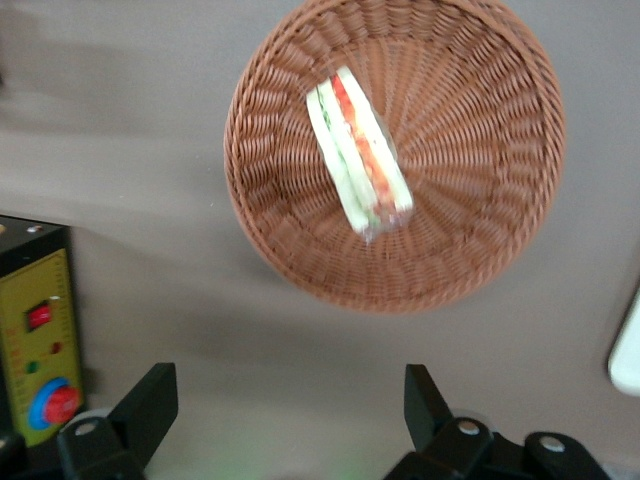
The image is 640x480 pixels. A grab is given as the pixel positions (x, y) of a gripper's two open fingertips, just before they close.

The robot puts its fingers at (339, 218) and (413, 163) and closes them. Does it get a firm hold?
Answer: Yes

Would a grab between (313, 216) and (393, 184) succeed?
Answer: No

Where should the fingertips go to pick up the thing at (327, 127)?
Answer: [[328, 211], [408, 141]]

